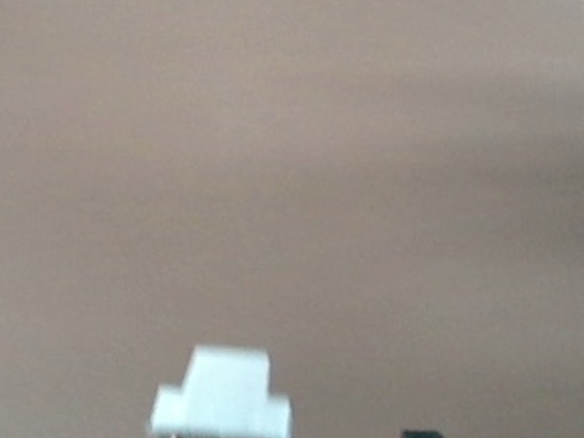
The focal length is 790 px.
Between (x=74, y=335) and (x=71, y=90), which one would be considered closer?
(x=74, y=335)

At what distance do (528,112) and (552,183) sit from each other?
0.058m

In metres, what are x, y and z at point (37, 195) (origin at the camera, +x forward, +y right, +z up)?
(0.372, -0.124, 0.011)

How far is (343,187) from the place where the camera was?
14.56 inches

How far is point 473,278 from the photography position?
323mm

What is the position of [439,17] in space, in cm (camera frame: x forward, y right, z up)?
(49.4, 9.1, 12.6)

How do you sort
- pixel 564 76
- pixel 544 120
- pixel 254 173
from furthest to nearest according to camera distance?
pixel 564 76 → pixel 544 120 → pixel 254 173

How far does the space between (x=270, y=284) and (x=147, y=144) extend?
12.1 centimetres

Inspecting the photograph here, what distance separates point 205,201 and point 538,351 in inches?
6.16

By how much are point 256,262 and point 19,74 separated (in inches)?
8.89

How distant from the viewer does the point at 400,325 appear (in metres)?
0.306

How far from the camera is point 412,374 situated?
28.8 cm

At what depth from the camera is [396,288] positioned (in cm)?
32.0

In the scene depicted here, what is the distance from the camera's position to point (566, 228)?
1.132 feet

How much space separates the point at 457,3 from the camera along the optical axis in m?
0.511

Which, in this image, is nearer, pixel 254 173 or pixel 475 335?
pixel 475 335

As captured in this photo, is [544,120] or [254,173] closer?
[254,173]

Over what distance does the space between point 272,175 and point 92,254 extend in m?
0.094

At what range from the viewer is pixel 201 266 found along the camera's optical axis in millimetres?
332

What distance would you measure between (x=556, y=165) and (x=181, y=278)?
184 mm

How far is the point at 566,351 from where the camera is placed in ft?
0.967

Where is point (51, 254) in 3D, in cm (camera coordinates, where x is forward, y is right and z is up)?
(34.0, -10.6, -1.6)

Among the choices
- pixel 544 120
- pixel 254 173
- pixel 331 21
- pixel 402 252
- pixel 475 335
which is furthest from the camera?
pixel 331 21
